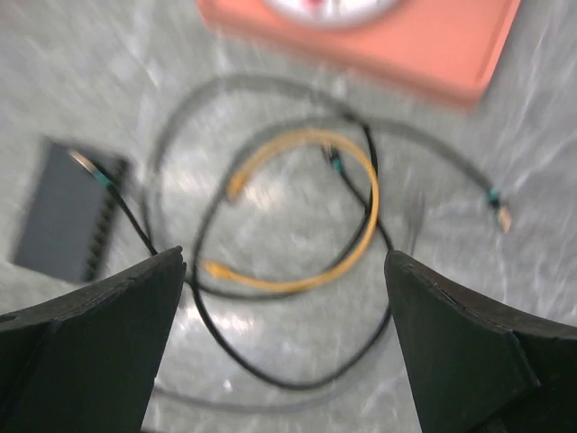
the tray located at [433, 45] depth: 15.1 in
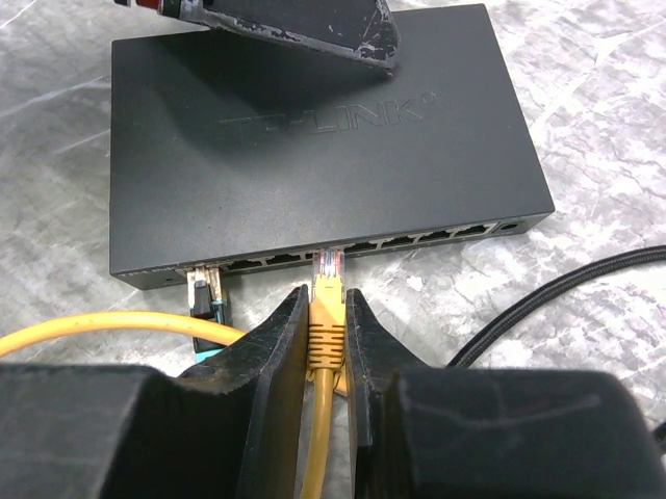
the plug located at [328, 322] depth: 5.6 in
